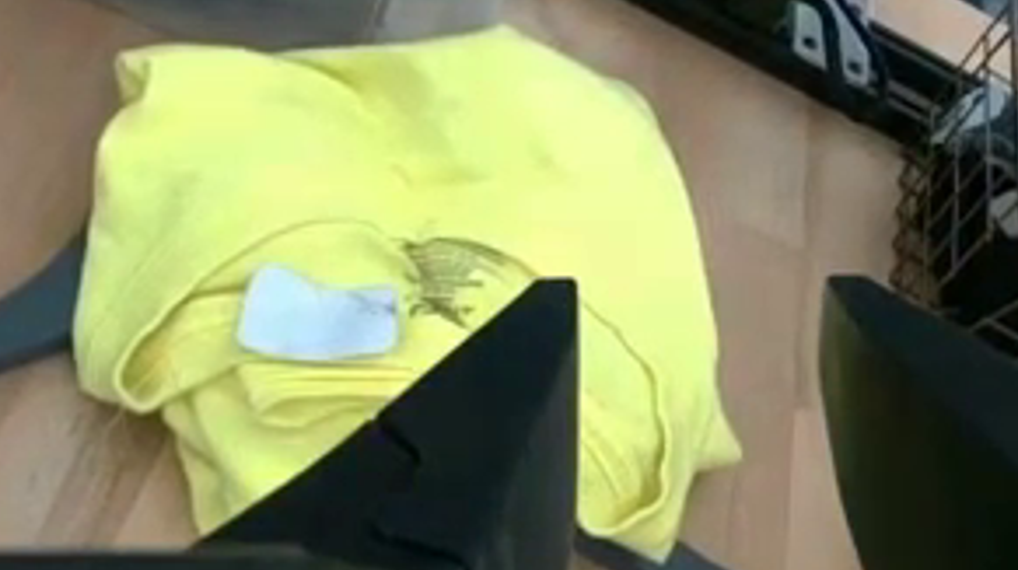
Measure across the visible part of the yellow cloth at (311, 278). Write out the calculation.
Real size ≈ 21.9 cm
Endpoints: (85, 266), (707, 300)
Apparent size = sqrt((707 - 85)^2 + (300 - 266)^2) = 623 px
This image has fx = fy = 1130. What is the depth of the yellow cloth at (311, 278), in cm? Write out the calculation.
Distance = focal length * real size / apparent size = 1130 * 21.9 / 623 = 39.7 cm
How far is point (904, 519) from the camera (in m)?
0.08
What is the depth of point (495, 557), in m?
0.06
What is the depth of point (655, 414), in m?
0.39
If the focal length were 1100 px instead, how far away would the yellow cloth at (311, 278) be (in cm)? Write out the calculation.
Distance = focal length * real size / apparent size = 1100 * 21.9 / 623 = 38.7 cm
